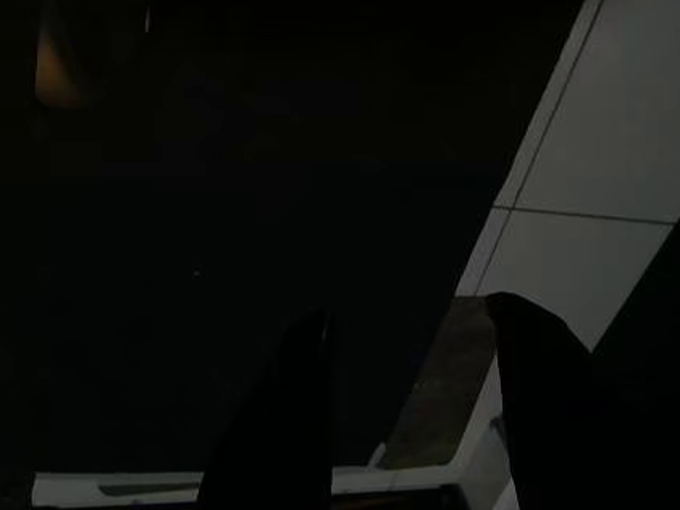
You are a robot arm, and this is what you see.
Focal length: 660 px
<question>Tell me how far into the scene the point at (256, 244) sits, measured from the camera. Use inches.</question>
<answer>25.6 inches, roughly.</answer>
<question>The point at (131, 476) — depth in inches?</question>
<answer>Maybe 34.9 inches.</answer>
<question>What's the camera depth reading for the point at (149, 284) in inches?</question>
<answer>About 25.9 inches.</answer>
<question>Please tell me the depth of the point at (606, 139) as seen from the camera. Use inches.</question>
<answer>Roughly 26.4 inches from the viewpoint.</answer>
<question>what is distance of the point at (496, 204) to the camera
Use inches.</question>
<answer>I'd say 27.4 inches.</answer>
